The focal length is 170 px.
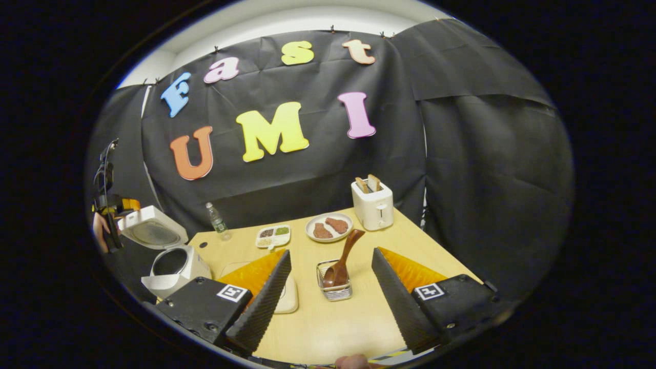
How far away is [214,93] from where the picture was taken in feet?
1.938

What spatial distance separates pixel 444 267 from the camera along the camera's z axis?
334 mm

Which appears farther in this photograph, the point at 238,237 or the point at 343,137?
the point at 343,137

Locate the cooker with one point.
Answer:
(177, 266)

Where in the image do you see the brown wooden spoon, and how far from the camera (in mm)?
(344,256), 353 mm

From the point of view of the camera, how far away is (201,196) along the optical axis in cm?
71.5

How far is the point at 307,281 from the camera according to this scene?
40.9cm

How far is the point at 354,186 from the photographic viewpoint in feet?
2.238

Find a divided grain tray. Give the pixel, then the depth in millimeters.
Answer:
(272, 237), 646 millimeters

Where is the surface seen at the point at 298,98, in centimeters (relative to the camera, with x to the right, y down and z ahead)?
(-16.4, -54.2, 72.8)

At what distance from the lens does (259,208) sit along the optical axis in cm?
81.6

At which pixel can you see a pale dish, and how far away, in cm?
[287,301], 31.2 cm

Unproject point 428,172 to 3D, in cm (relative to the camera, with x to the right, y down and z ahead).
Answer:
(64.2, -11.6, 91.1)

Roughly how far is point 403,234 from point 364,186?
25.4 cm

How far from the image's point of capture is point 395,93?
0.778 m

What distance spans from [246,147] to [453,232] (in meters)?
1.319

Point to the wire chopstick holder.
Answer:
[335,292]

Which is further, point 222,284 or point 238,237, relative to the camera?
point 238,237

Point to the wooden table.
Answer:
(332,323)

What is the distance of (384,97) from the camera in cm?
78.4

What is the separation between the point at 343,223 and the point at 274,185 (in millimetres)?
407

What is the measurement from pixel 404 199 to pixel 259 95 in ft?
3.676
